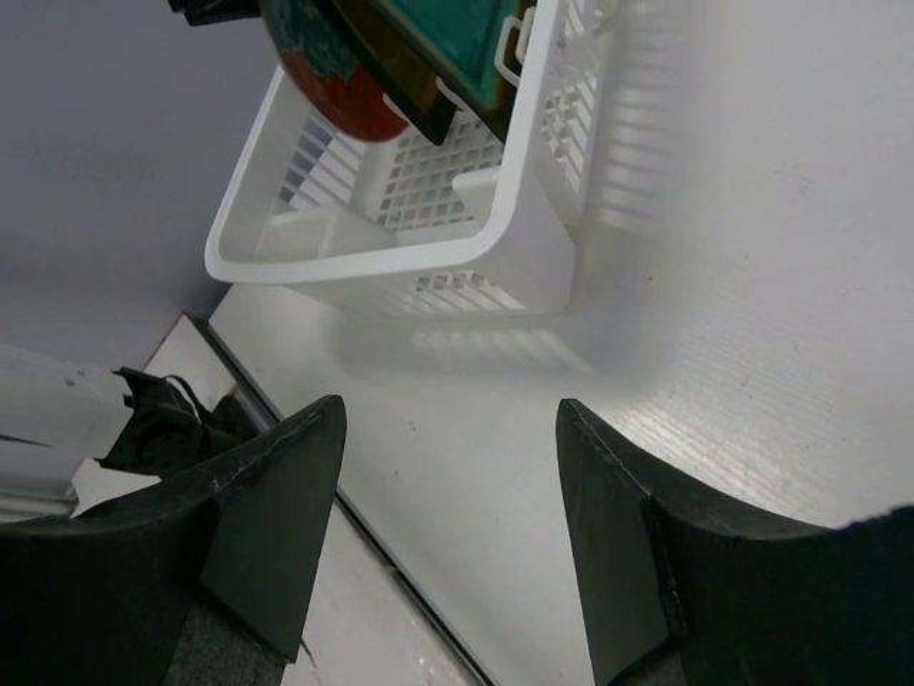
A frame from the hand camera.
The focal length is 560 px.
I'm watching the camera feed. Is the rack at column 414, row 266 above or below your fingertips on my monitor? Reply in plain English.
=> In the image, the rack at column 414, row 266 is above the fingertips.
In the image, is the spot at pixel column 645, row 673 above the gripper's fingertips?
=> No.
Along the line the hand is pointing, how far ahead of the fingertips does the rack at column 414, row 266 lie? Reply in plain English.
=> It's 16.3 cm.
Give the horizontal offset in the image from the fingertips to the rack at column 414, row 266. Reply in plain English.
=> Something like 2.7 cm left.
